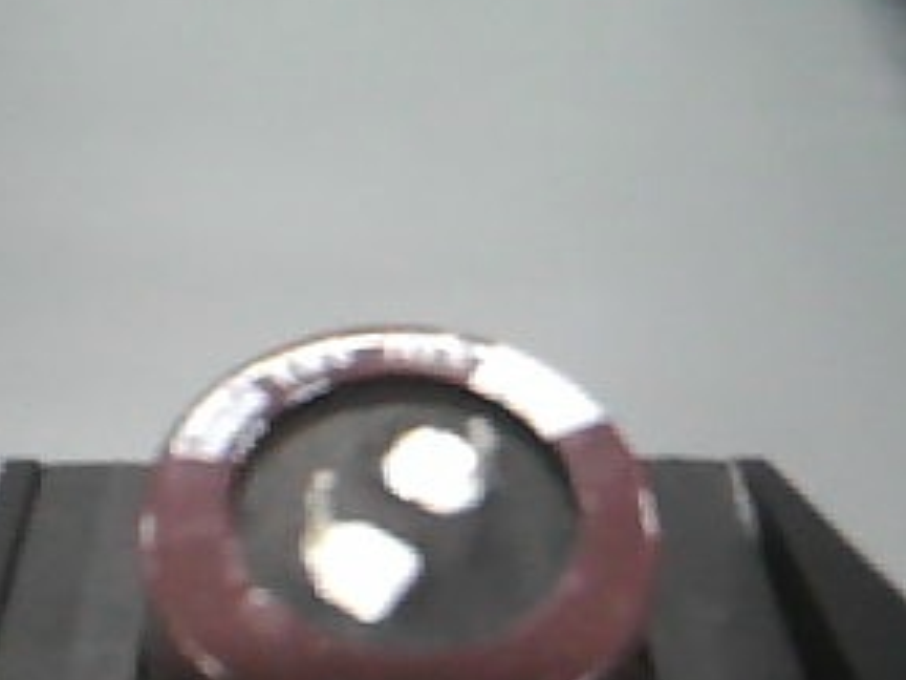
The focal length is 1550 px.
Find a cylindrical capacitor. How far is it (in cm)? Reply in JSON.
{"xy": [401, 524], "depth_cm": 10.0}
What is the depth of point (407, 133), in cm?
178.0
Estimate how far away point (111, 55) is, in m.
1.851
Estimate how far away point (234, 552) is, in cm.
9.8
